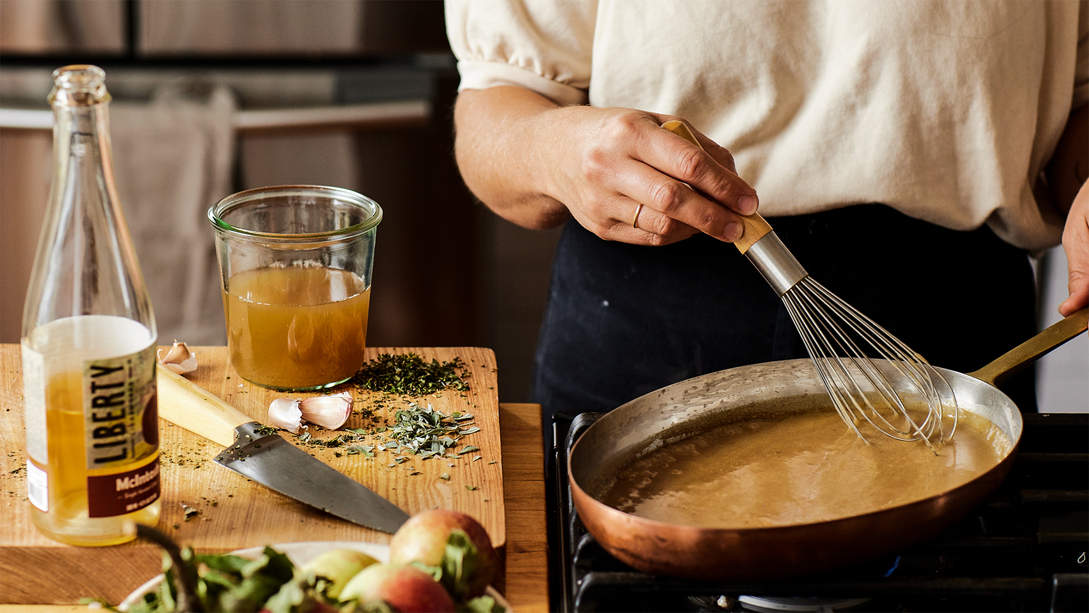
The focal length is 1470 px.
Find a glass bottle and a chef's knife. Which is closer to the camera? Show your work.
Glass bottle: pixel (87, 340), depth ≈ 75.2 cm
Chef's knife: pixel (271, 456), depth ≈ 85.3 cm
Comparison: 75.2 < 85.3
Closer: glass bottle
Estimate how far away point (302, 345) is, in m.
0.954
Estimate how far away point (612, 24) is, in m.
1.043
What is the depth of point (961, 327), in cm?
111.0
